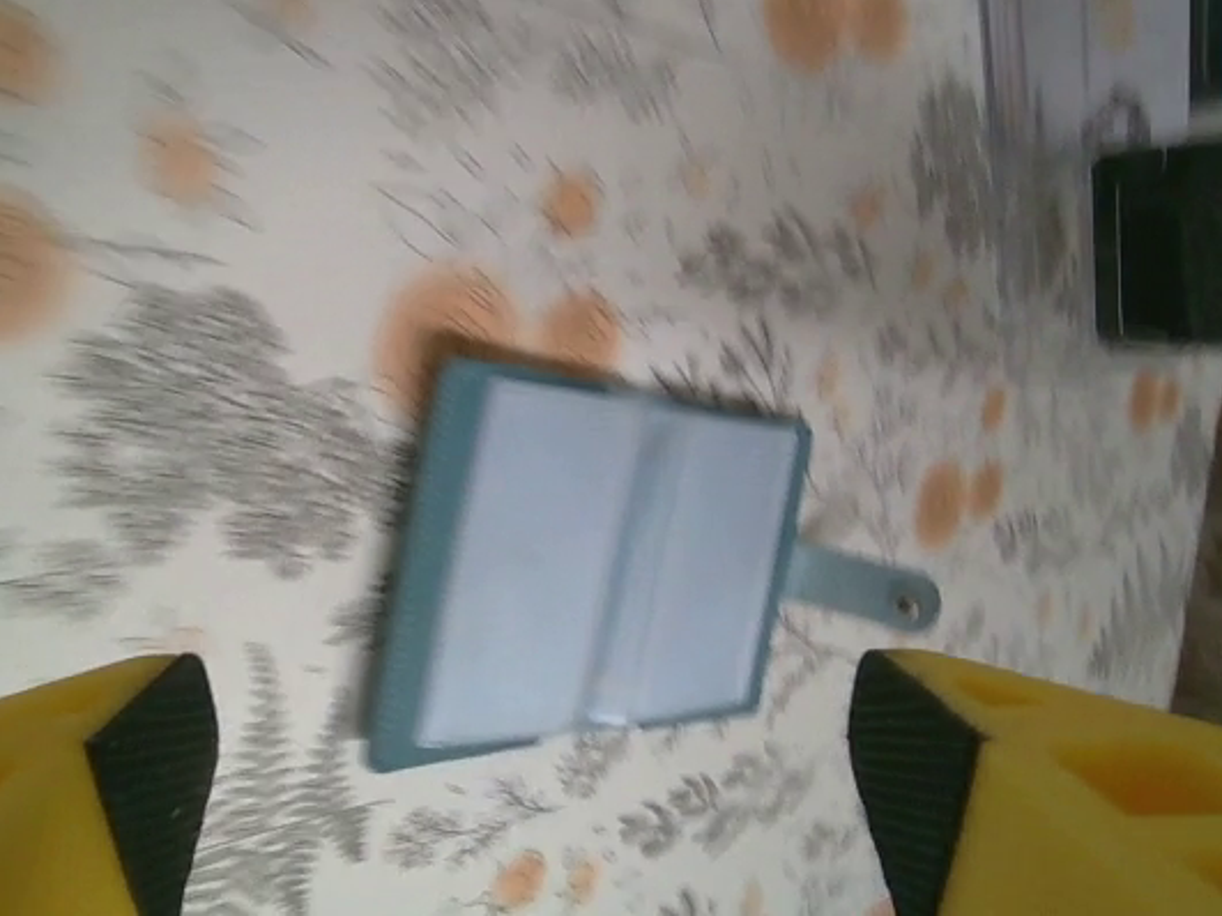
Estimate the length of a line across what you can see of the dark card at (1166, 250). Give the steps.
True span ≈ 8.2 cm
Edge pixels: (1166, 146), (1166, 341)
Apparent span = 341 - 146 = 195 px
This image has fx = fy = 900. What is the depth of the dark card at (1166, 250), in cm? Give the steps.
Depth = focal length · true span / apparent span = 900 · 8.2 / 195 = 37.8 cm
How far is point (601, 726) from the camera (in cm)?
26.8
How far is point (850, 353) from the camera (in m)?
0.331
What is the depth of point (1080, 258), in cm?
43.5
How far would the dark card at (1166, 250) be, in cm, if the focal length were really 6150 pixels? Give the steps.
Depth = focal length · true span / apparent span = 6150 · 8.2 / 195 = 258.6 cm
